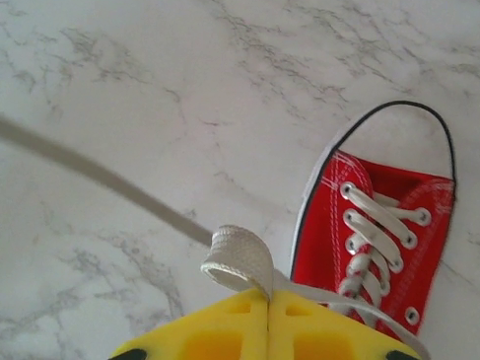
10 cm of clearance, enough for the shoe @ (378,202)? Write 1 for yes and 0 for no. 1
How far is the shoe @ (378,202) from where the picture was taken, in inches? 9.0 in
